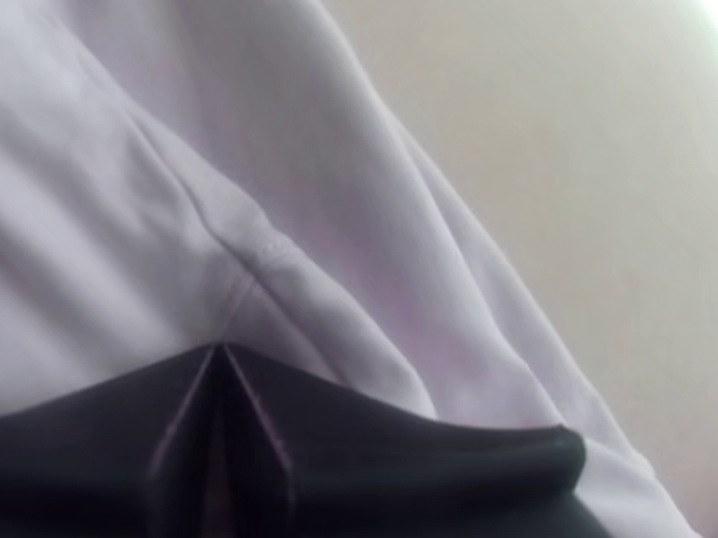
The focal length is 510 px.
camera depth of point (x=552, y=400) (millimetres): 131
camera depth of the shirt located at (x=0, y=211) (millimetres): 91
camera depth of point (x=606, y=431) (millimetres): 143
